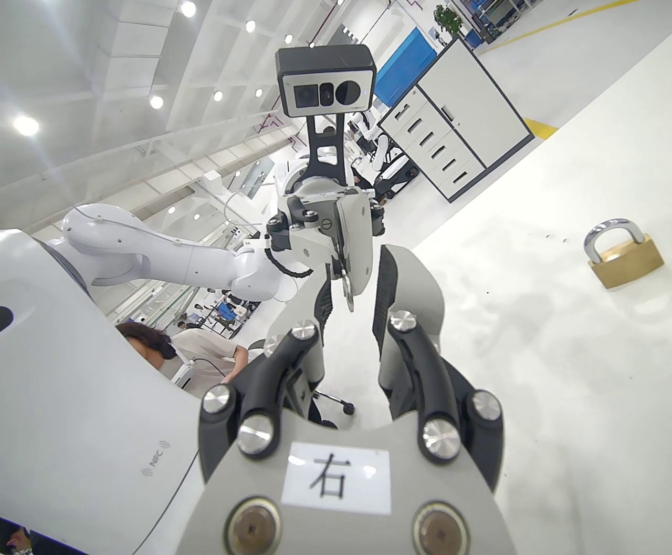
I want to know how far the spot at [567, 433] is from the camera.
Roughly 170 mm
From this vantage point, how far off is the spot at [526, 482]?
Roughly 169 mm
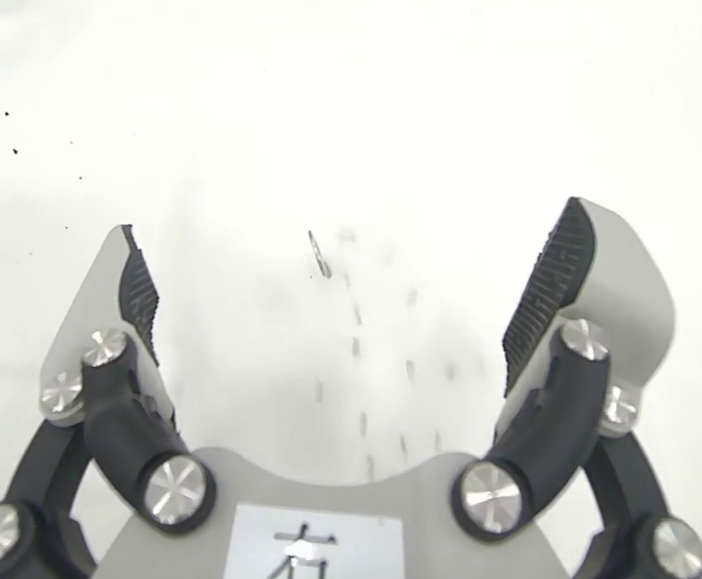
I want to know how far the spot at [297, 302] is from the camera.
Roughly 195 mm
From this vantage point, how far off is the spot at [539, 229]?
Roughly 204 mm
